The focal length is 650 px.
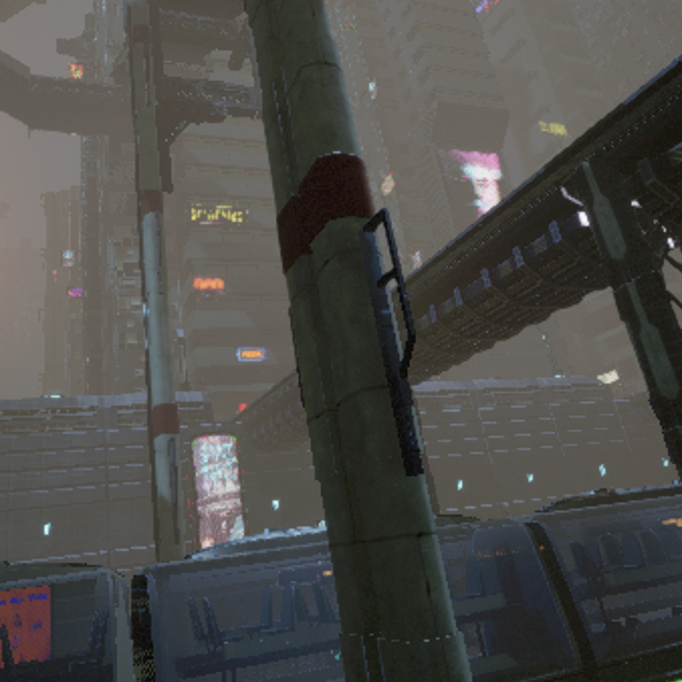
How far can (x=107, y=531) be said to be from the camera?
32835 millimetres

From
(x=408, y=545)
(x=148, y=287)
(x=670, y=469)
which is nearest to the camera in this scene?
(x=408, y=545)

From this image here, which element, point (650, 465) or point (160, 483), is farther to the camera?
point (650, 465)

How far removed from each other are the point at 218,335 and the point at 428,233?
92.1 ft

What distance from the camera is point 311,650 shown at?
483 inches

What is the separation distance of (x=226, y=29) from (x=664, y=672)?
33984mm

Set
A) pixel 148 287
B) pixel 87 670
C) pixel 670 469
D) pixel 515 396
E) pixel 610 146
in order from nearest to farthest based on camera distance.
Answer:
pixel 87 670 → pixel 610 146 → pixel 148 287 → pixel 515 396 → pixel 670 469

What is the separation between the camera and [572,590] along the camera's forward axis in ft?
46.2

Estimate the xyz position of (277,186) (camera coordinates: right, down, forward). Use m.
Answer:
(-1.18, -2.80, 11.28)

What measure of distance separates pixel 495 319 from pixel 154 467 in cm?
1286

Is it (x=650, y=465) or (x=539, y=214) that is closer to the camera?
(x=539, y=214)

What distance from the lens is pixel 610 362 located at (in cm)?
8459

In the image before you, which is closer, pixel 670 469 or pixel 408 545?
pixel 408 545

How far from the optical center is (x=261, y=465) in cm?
3708

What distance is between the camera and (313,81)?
10.1 metres

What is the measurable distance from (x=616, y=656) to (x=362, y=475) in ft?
27.6

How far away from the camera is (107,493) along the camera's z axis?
109ft

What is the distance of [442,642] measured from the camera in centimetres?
790

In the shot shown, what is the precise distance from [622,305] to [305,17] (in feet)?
29.4

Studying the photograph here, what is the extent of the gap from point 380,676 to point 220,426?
28.9m

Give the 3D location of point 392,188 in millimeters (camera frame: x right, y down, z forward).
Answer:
(4660, -15024, 62401)

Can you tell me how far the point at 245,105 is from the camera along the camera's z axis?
30390 millimetres

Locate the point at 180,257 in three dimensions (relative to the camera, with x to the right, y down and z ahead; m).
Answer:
(-13.61, -7.16, 52.33)
